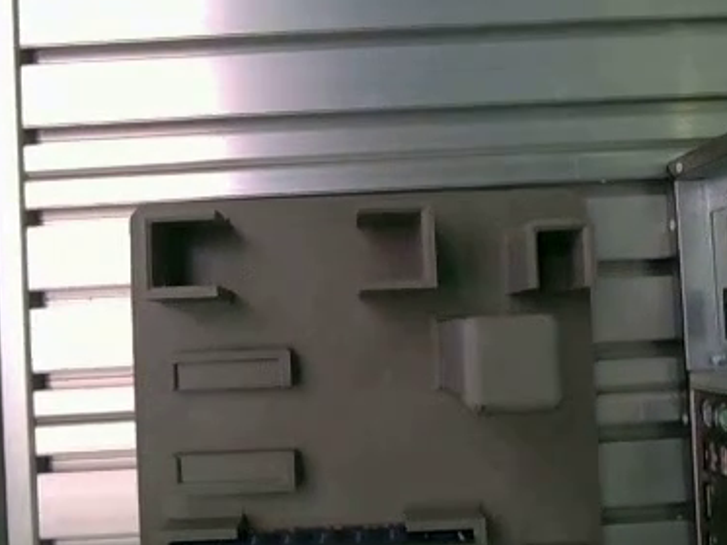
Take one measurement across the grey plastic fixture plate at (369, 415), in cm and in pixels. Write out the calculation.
True span ~ 21.7 cm
Opposite edges: (137, 426), (592, 409)
Apparent span = sqrt((592 - 137)**2 + (426 - 409)**2) = 455 px
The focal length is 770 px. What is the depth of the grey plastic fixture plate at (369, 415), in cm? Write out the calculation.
Depth = focal length * true span / apparent span = 770 * 21.7 / 455 = 36.7 cm
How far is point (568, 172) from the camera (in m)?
0.38
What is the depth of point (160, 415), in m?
0.36
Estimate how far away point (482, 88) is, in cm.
37.7
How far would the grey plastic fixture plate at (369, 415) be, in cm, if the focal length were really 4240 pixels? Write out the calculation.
Depth = focal length * true span / apparent span = 4240 * 21.7 / 455 = 202.2 cm
